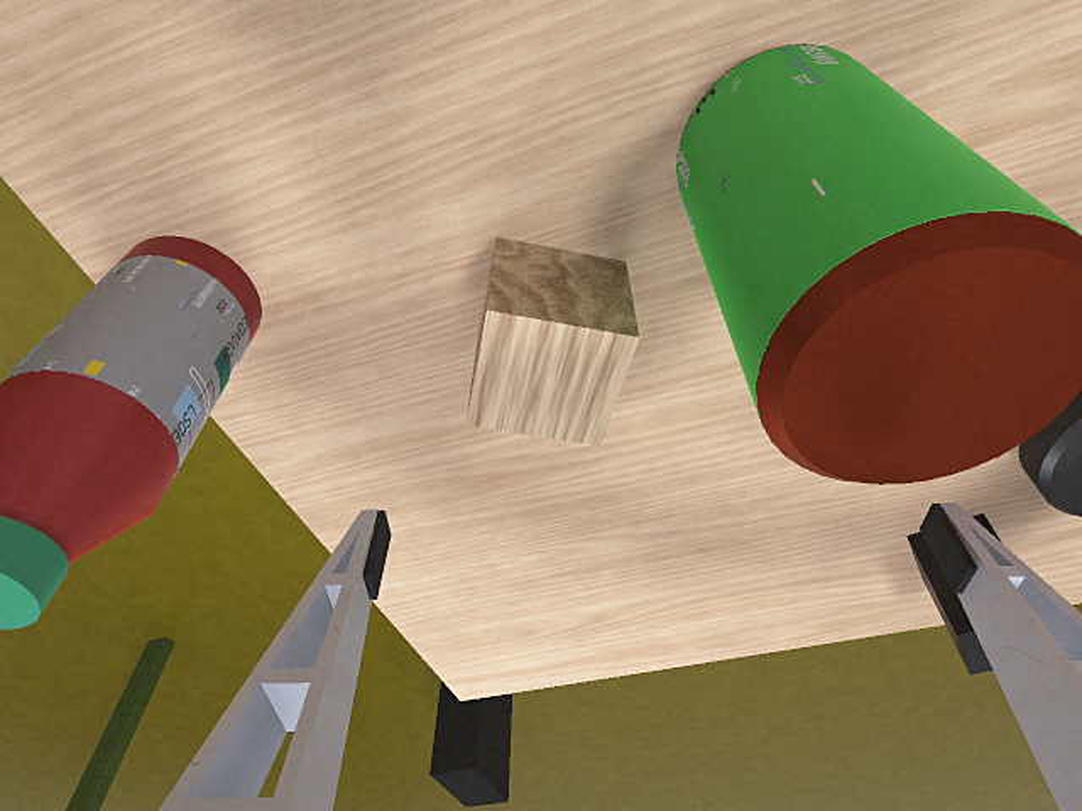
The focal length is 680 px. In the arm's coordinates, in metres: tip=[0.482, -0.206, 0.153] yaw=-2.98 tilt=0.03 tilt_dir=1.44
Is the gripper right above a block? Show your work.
Block: at (551, 343)
Spot straight below the gripper: (608, 218)
Gap right in the picture ≈ -0.020 m
Gap up in the picture ≈ -0.019 m
Picture right, in the arm's axes = (cos(yaw), sin(yaw)) = (cos(-2.98), sin(-2.98)) = (-0.987, -0.161)
Picture up, in the arm's axes = (-sin(yaw), cos(yaw)) = (0.161, -0.987)
Move = gap right × picture right + gap up × picture up = -0.020 × (-0.987, -0.161) + (-0.019) × (0.161, -0.987) = (0.017, 0.022) m
New position = tip + move = (0.482, -0.206) + (0.017, 0.022) = (0.499, -0.184) m
Distance to move = √(0.017² + 0.022²) = 0.028 m
Lined up (within 0.02 m)? 0.028 ≥ 0.02, so no
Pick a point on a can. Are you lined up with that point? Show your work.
Can: at (876, 272)
Spot straight below the gripper: (608, 218)
Gap right in the picture ≈ 0.036 m
Gap up in the picture ≈ 0.047 m, ignoring height (the point only appears below the landing spot because of the viewpoint)
Picture right, in the arm's axes = (cos(yaw), sin(yaw)) = (cos(-2.98), sin(-2.98)) = (-0.987, -0.161)
Picture up, in the arm's axes = (-sin(yaw), cos(yaw)) = (0.161, -0.987)
Move = gap right × picture right + gap up × picture up = 0.036 × (-0.987, -0.161) + 0.047 × (0.161, -0.987) = (-0.028, -0.052) m
New position = tip + move = (0.482, -0.206) + (-0.028, -0.052) = (0.454, -0.258) m
Distance to move = √((-0.028)² + (-0.052)²) = 0.059 m
Lined up (within 0.02 m)? 0.059 ≥ 0.02, so no
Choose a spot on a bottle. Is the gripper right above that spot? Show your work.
Bottle: at (112, 409)
Spot straight below the gripper: (608, 218)
Gap right in the picture ≈ -0.140 m
Gap up in the picture ≈ -0.013 m
Picture right, in the arm's axes = (cos(yaw), sin(yaw)) = (cos(-2.98), sin(-2.98)) = (-0.987, -0.161)
Picture up, in the arm's axes = (-sin(yaw), cos(yaw)) = (0.161, -0.987)
Move = gap right × picture right + gap up × picture up = -0.140 × (-0.987, -0.161) + (-0.013) × (0.161, -0.987) = (0.136, 0.035) m
New position = tip + move = (0.482, -0.206) + (0.136, 0.035) = (0.618, -0.171) m
Distance to move = √(0.136² + 0.035²) = 0.140 m
Lined up (within 0.02 m)? 0.140 ≥ 0.02, so no
